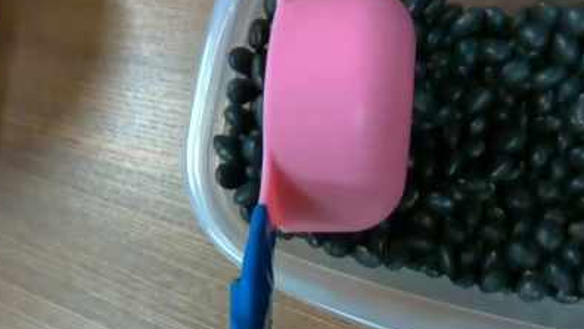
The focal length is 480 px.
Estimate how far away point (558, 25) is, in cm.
14.6
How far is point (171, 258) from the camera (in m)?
0.237
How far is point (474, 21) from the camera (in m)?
0.154
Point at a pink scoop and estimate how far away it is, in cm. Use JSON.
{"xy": [341, 46], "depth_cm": 12.4}
